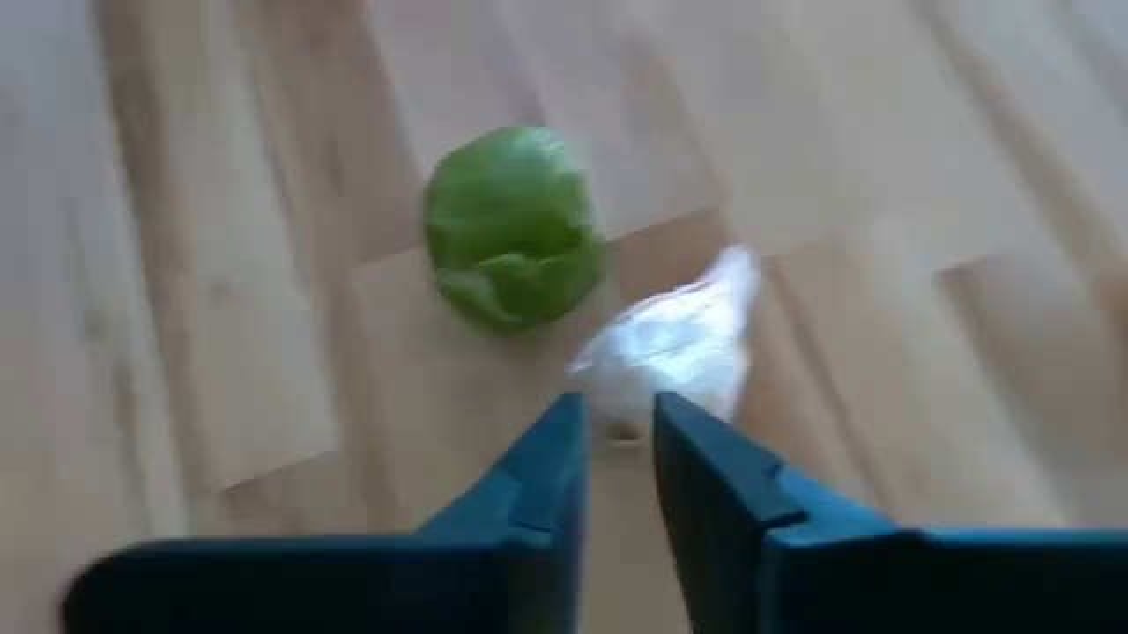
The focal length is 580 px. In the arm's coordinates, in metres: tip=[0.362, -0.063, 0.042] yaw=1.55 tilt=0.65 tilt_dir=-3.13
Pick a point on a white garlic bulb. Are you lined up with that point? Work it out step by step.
White garlic bulb: pixel (667, 349)
Where the gripper would land, going straight down: (618, 434)
Gap right in the image: about 0.010 m
Gap up in the image: about 0.017 m
Image right, in the arm's axes = (cos(yaw), sin(yaw)) = (cos(1.55), sin(1.55)) = (0.021, 1.000)
Image up, in the arm's axes = (-sin(yaw), cos(yaw)) = (-1.000, 0.021)
Move = gap right * image right + gap up * image up = 0.010 * (0.021, 1.000) + 0.017 * (-1.000, 0.021) = (-0.017, 0.010) m
Goal = tip + move = (0.362, -0.063) + (-0.017, 0.010) = (0.345, -0.053) m
Distance to move = sqrt((-0.017)^2 + 0.010^2) = 0.01972 m
Lined up (within 0.02 m)? 0.01972 < 0.02, so yes
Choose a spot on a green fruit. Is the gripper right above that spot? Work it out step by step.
Green fruit: pixel (513, 226)
Where the gripper would land, going straight down: (618, 434)
Gap right in the image: about -0.025 m
Gap up in the image: about 0.043 m
Image right, in the arm's axes = (cos(yaw), sin(yaw)) = (cos(1.55), sin(1.55)) = (0.021, 1.000)
Image up, in the arm's axes = (-sin(yaw), cos(yaw)) = (-1.000, 0.021)
Move = gap right * image right + gap up * image up = -0.025 * (0.021, 1.000) + 0.043 * (-1.000, 0.021) = (-0.044, -0.024) m
Goal = tip + move = (0.362, -0.063) + (-0.044, -0.024) = (0.318, -0.087) m
Distance to move = sqrt((-0.044)^2 + (-0.024)^2) = 0.050 m
Lined up (within 0.02 m)? 0.050 >= 0.02, so no
